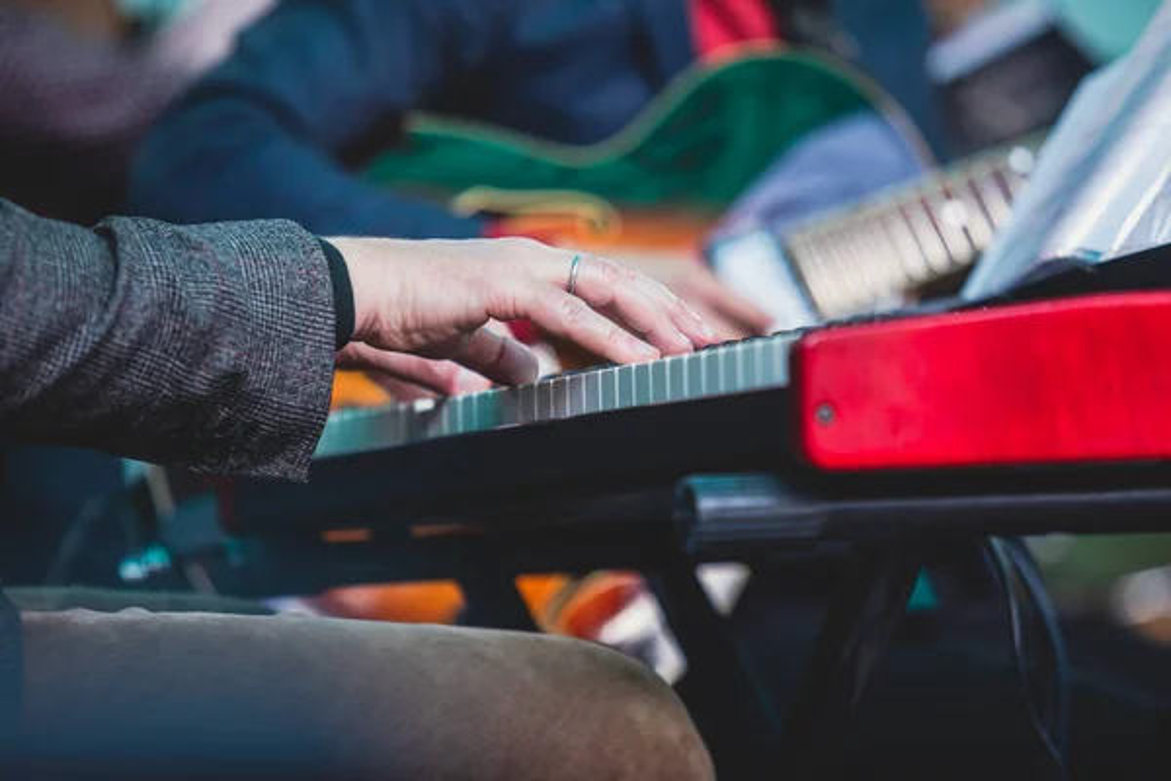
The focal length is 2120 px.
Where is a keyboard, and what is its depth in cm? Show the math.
Position in the image: (537, 442)
Opposite edges: (229, 504), (783, 395)
Size in pixels = √((783 - 229)² + (504 - 395)²) = 565 px
Physical size ≈ 29.1 cm
Distance from the camera = focal length · physical size / size in pixels = 2120 · 29.1 / 565 = 109.2 cm
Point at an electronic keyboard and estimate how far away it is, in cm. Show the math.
Position in the image: (565, 395)
Opposite edges: (323, 438), (787, 360)
Size in pixels = √((787 - 323)² + (438 - 360)²) = 471 px
Physical size ≈ 22.1 cm
Distance from the camera = focal length · physical size / size in pixels = 2120 · 22.1 / 471 = 99.5 cm
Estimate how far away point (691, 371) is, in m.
0.95
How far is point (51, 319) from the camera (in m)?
0.89
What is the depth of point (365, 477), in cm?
123.9
